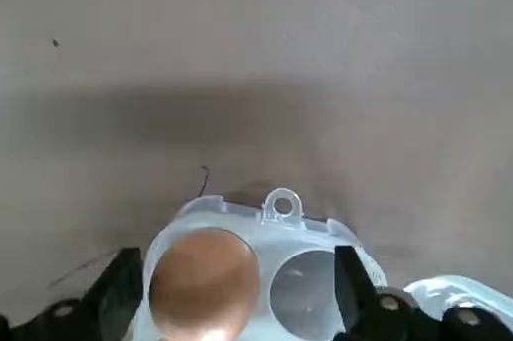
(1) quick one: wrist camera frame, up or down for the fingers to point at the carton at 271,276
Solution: Down, as the camera sees it.
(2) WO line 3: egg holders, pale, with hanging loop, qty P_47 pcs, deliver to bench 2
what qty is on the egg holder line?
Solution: P_47 pcs
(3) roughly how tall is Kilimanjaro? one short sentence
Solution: Kilimanjaro is about 5,895 m above sea level.
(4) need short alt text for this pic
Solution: Gripper fingers around a pale holder
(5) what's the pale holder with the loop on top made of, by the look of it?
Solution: translucent plastic
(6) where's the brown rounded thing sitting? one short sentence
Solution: It's in the left hollow of the pale holder.
